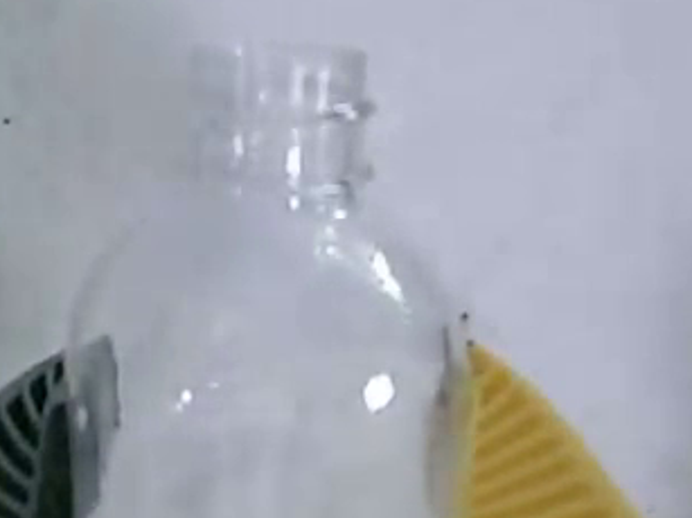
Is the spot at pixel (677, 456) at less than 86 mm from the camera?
no
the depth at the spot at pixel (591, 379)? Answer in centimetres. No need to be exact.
Close to 20 cm.
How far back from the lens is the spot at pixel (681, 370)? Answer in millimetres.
The camera is 210 mm from the spot at pixel (681, 370).
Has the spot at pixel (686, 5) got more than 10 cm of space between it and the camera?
yes
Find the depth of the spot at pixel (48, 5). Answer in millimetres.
166 mm.
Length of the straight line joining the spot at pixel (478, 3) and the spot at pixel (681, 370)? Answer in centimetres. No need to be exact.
Just about 8 cm.
